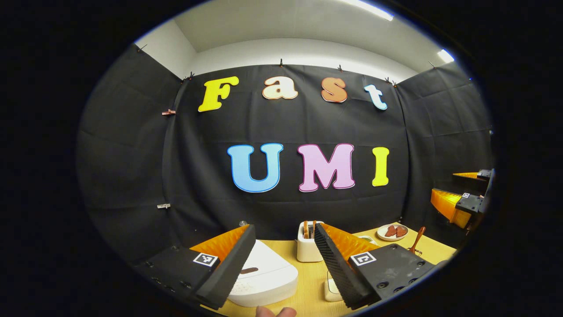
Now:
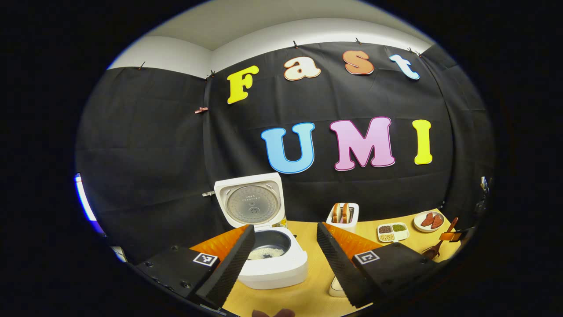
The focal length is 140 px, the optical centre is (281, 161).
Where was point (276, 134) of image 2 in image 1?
[243, 152]
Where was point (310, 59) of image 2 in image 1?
[291, 80]
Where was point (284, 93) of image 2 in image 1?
[259, 110]
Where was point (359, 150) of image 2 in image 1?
[322, 173]
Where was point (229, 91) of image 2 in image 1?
[203, 98]
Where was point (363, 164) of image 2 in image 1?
[326, 186]
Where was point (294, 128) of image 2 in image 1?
[262, 147]
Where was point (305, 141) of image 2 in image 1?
[272, 162]
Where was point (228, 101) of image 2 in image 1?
[199, 108]
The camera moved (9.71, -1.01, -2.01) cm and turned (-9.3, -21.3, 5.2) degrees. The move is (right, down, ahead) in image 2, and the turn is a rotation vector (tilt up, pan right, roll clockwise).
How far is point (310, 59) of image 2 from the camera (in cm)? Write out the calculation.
Match in image 1: (291, 80)
Lens distortion: too large to triangulate
Depth ≈ 66.9 cm
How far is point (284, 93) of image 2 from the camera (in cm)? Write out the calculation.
Match in image 1: (259, 110)
Lens distortion: too large to triangulate
Depth ≈ 76.7 cm
